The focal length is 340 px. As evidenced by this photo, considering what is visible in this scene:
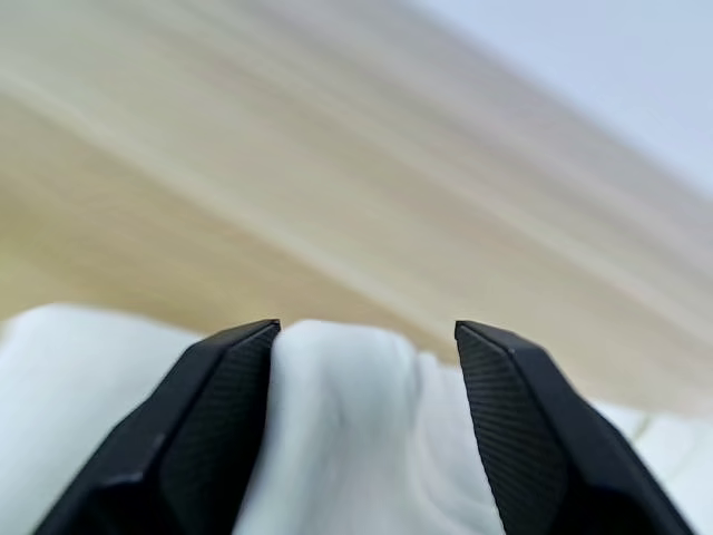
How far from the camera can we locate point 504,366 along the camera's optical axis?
6.9 centimetres

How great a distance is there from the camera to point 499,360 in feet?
0.232

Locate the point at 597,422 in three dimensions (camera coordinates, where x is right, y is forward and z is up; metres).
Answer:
(0.040, 0.057, -0.022)

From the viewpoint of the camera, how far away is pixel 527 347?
0.233ft

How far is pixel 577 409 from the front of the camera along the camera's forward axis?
0.058 metres

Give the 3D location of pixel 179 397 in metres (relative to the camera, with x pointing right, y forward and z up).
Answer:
(-0.031, 0.058, -0.019)

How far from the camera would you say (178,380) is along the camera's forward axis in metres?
0.062

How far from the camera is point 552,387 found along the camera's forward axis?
0.061 m

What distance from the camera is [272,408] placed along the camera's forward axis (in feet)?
0.267

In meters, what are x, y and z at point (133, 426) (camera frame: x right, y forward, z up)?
(-0.037, 0.055, -0.022)

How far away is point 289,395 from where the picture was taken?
0.083 m

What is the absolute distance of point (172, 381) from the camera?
6.1 centimetres
